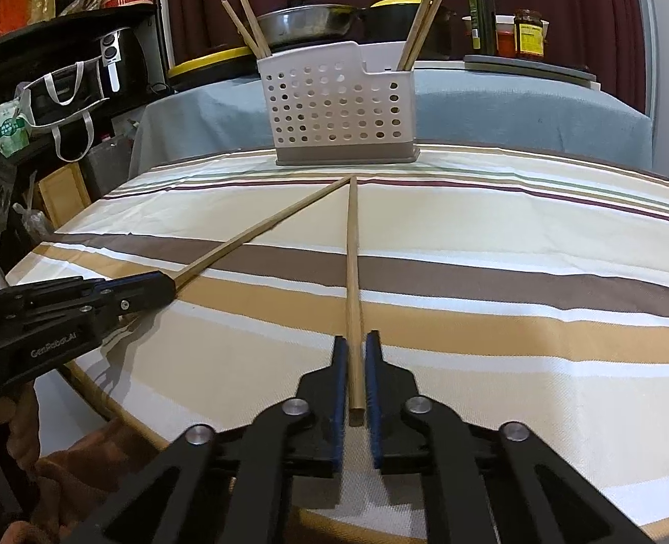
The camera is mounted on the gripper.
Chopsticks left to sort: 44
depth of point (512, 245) ~17.9 cm
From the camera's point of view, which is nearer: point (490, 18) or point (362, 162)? Point (362, 162)
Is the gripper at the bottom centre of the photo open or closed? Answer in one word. Closed
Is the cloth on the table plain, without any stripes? No, it has stripes.
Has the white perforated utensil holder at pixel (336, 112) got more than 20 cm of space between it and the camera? Yes
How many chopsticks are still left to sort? 44 chopsticks
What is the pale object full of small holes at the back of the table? It is a perforated plastic basket used as a utensil holder.
